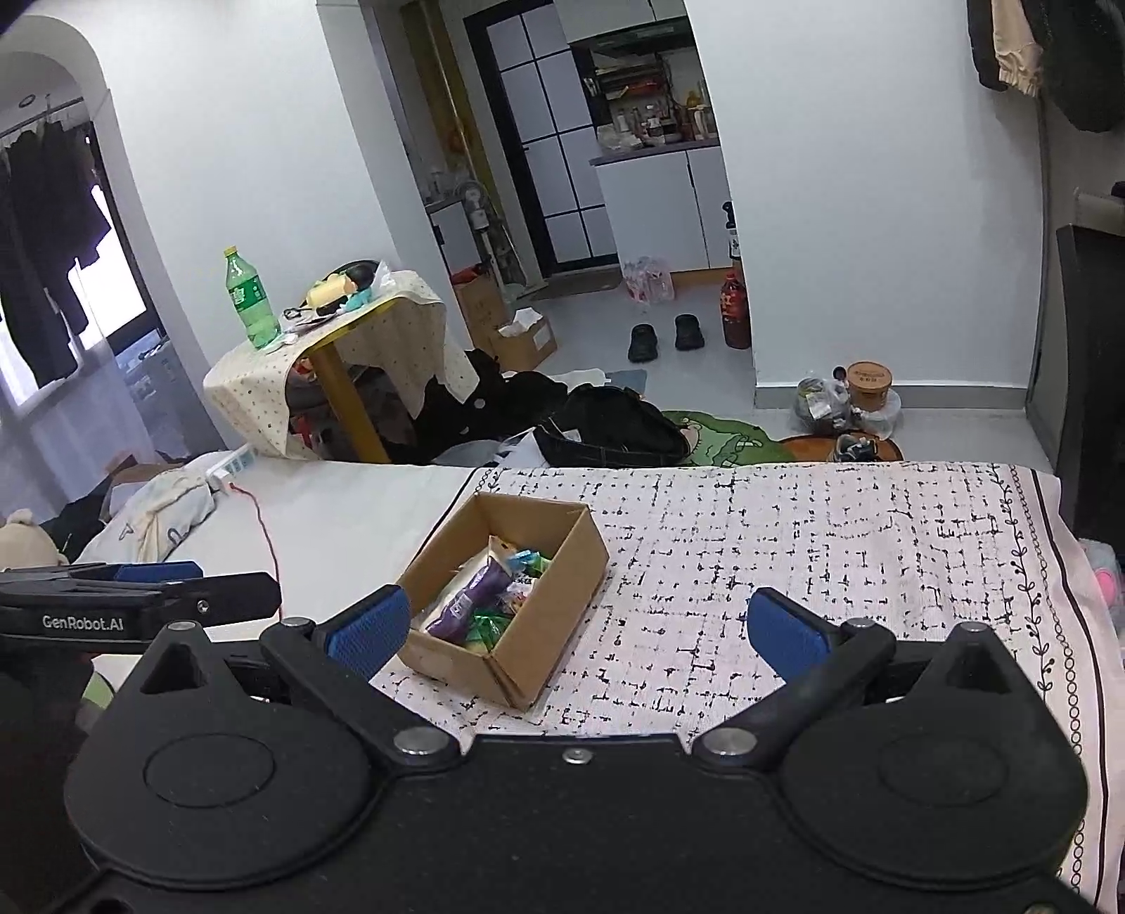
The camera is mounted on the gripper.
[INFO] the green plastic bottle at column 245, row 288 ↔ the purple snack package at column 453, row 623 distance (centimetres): 91.7
